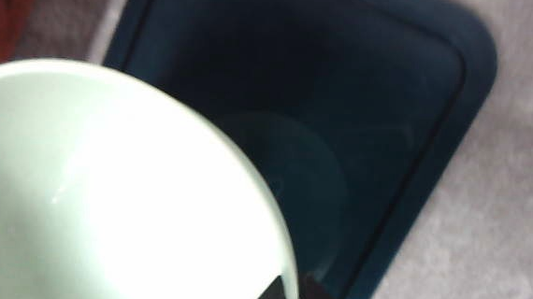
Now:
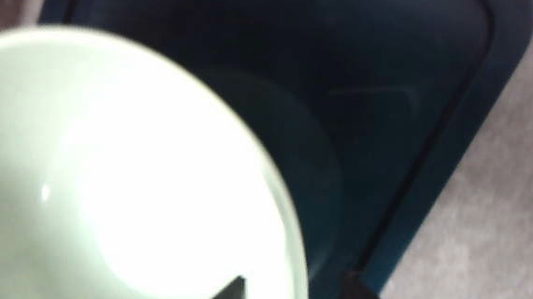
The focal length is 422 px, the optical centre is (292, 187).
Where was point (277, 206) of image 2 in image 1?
moved
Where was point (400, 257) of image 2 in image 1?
[392, 258]
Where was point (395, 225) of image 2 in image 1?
[387, 231]
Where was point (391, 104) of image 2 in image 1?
[384, 130]
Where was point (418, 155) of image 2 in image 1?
[406, 172]
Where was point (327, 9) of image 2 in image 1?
[333, 55]
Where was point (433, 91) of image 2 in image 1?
[418, 120]
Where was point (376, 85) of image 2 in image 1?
[372, 115]
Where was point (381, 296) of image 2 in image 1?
[375, 293]
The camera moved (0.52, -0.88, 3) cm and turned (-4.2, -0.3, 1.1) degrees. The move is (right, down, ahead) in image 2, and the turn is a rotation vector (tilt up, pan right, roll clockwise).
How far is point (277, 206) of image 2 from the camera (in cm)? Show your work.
Same point in image 1: it moved, so can't triangulate
Estimated depth ≈ 10.0 cm
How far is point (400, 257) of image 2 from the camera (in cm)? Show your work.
Same point in image 1: (392, 258)
Lens distortion: small
Corrected for the turn = (392, 258) rotated by (4.2, 0.3, -1.1) degrees = (394, 225)
Parallax in y = 225 - 257 = -32 px
Pixels from centre = 225 - 187 = 38 px
Depth = (focal length · move down - pixels from centre · move ahead) / parallax = (422 · (-0.88) - 38 · 3) / (-32) = (-371.36 - 114) / (-32) = -485.36 / (-32) = 15.2 cm
